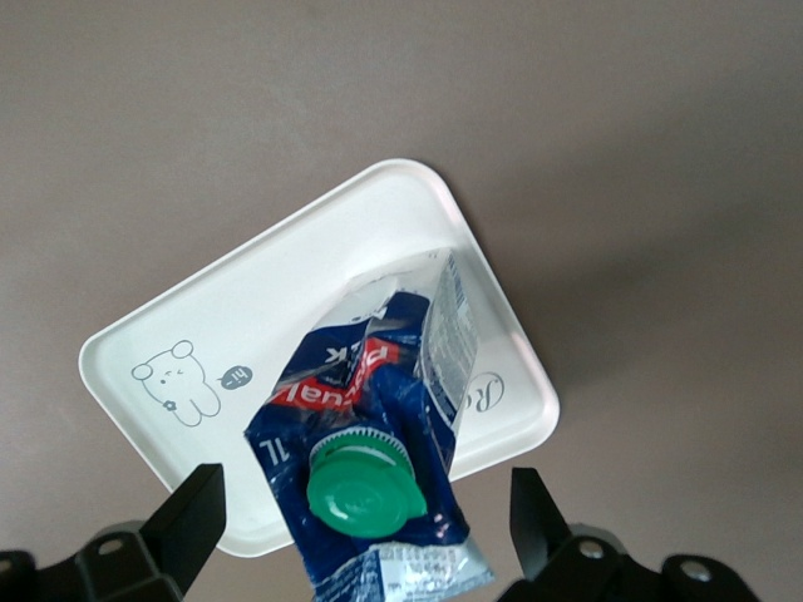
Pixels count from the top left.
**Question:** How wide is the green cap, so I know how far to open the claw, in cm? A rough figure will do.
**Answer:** 3

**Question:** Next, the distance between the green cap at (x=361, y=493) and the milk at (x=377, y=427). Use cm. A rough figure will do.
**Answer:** 2

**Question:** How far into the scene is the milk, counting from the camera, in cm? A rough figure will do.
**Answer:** 14

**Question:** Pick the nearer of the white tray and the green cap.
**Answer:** green cap

